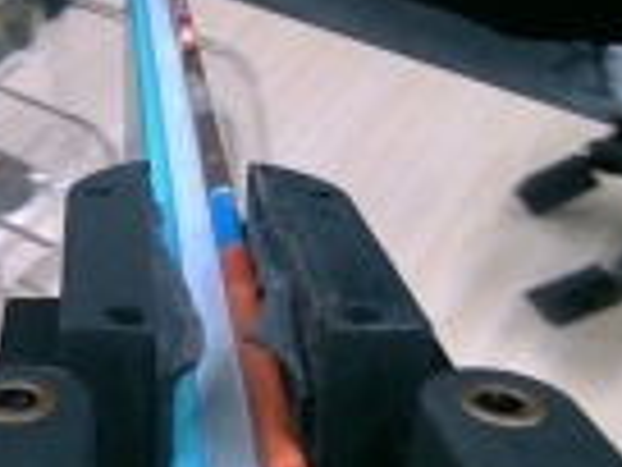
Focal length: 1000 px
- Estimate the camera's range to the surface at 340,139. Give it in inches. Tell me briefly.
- Looks like 25.2 inches.
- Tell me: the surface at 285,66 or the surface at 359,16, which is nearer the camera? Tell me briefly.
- The surface at 285,66.
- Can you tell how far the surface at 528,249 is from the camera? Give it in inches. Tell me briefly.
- I'd say 23.0 inches.
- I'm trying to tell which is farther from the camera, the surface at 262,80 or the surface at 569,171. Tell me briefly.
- The surface at 262,80 is the more distant one.
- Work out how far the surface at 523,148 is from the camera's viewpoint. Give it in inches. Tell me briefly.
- Close to 25.3 inches.
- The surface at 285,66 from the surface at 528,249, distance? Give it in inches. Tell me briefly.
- About 8.3 inches, straight-line.
